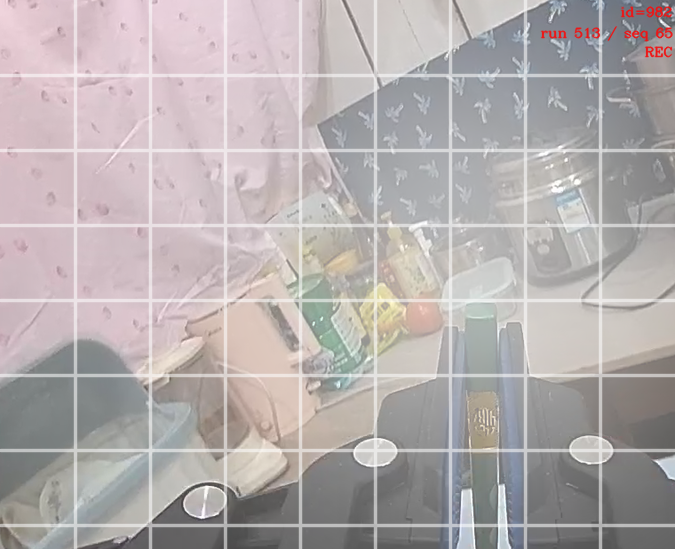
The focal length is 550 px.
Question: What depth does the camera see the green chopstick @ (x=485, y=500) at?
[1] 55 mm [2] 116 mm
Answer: 2

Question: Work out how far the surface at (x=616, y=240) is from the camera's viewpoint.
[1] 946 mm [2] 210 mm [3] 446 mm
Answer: 1

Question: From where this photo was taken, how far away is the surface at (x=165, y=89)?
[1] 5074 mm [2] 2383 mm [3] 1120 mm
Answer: 3

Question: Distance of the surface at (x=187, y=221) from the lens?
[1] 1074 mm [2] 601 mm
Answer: 1

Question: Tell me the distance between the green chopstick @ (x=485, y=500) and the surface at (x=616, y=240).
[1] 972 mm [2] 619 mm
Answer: 1

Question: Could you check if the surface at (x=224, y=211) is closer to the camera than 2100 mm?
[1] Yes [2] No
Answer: 1

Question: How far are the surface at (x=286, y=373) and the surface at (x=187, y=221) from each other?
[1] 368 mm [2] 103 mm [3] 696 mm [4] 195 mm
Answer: 1

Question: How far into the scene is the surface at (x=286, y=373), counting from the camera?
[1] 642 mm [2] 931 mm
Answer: 2

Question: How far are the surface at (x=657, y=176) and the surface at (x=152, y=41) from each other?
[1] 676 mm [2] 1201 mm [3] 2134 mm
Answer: 2

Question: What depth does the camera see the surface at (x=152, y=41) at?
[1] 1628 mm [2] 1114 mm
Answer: 2

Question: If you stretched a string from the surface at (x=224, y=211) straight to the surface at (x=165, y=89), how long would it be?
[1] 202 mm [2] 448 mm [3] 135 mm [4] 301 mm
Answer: 4

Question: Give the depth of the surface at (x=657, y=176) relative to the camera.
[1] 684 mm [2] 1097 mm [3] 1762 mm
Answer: 2

